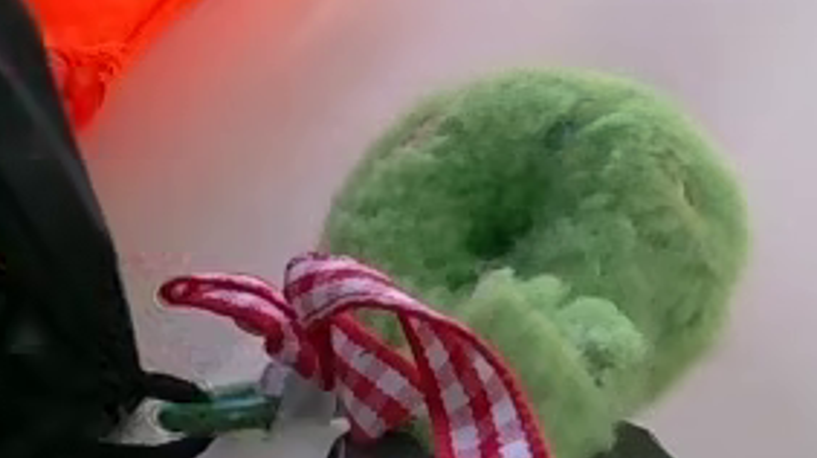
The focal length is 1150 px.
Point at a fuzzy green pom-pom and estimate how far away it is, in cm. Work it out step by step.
Position in the image: (569, 221)
Edge pixels: (424, 101), (690, 364)
Span in the image = sqrt((690 - 424)**2 + (364 - 101)**2) = 374 px
True span ~ 3.3 cm
Depth = focal length * true span / span in the image = 1150 * 3.3 / 374 = 10.1 cm
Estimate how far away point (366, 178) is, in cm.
10.2
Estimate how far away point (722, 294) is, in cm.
9.8
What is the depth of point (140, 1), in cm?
16.3
